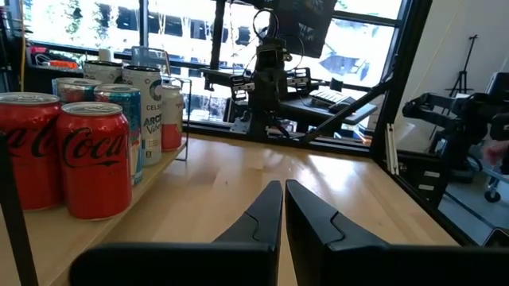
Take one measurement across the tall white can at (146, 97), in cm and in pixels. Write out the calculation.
True span ≈ 14.9 cm
Edge pixels: (139, 66), (160, 156)
Apparent span = √((160 - 139)² + (156 - 66)²) = 92 px
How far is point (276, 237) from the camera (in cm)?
6.2
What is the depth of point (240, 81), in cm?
58.8
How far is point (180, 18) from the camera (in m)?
2.81
